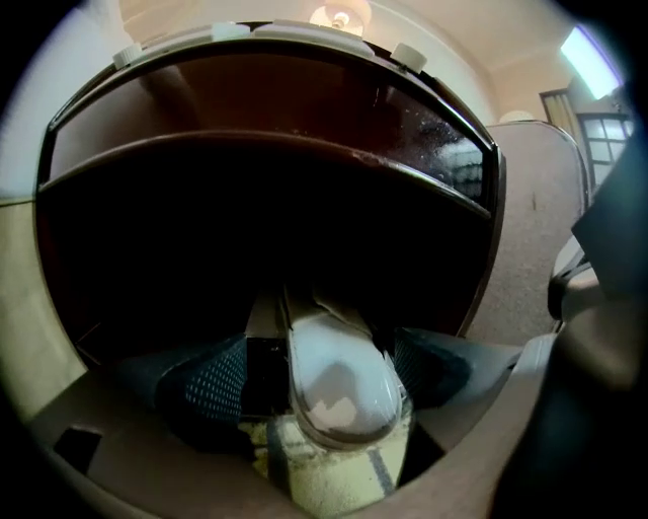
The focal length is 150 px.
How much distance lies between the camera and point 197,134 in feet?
0.150

